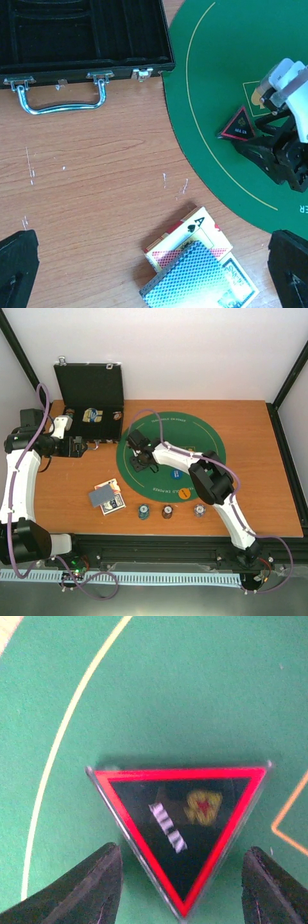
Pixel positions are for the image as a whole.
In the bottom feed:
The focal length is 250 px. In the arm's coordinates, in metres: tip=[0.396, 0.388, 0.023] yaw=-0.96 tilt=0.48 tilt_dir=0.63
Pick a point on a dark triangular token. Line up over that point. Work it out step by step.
Dark triangular token: at (178, 821)
Where the gripper would land: (184, 858)
Error right in the picture ≈ -0.002 m
Error up in the picture ≈ 0.015 m
Picture right, in the arm's axes = (cos(yaw), sin(yaw)) = (cos(-0.96), sin(-0.96)) = (0.574, -0.819)
Picture up, in the arm's axes = (-sin(yaw), cos(yaw)) = (0.819, 0.574)
Move = error right * picture right + error up * picture up = -0.002 * (0.574, -0.819) + 0.015 * (0.819, 0.574) = (0.011, 0.010) m
Target = tip + move = (0.396, 0.388) + (0.011, 0.010) = (0.407, 0.398) m
Length of the move = sqrt(0.011^2 + 0.010^2) = 0.015 m
Lined up to begin with (within 0.02 m)? 0.015 < 0.02, so yes
